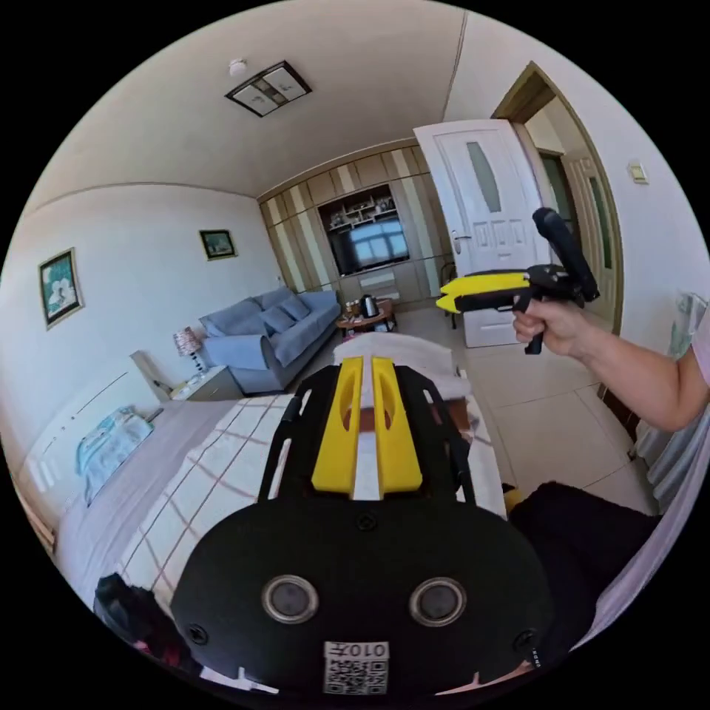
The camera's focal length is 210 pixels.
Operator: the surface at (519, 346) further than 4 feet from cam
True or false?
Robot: true
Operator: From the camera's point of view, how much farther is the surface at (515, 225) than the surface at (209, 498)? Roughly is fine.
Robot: Around 3 feet deeper.
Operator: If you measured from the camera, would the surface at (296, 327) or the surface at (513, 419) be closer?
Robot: The surface at (513, 419), it seems.
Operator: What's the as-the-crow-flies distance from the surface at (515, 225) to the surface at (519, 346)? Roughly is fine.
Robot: 4 feet or so.
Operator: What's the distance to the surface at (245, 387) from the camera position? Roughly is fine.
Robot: It's roughly 7 feet from the lens.
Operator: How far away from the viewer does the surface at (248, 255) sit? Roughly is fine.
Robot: 9 feet from the camera.
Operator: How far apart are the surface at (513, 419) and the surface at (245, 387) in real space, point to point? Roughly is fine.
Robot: Roughly 8 feet in a straight line.
